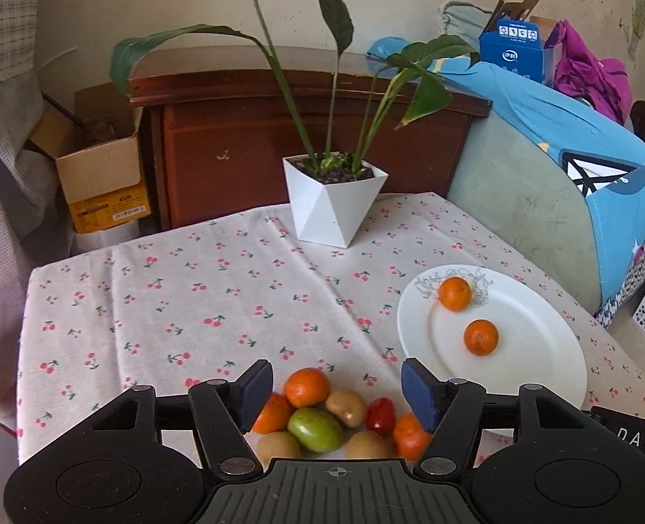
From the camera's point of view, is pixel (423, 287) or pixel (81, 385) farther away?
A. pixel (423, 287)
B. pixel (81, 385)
A
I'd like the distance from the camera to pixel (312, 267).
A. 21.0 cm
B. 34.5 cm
B
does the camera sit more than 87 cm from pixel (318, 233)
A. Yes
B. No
B
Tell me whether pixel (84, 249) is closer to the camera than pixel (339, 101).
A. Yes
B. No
B
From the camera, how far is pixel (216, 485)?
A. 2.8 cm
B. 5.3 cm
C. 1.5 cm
B
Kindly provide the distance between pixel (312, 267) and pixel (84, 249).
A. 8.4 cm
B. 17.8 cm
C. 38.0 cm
C
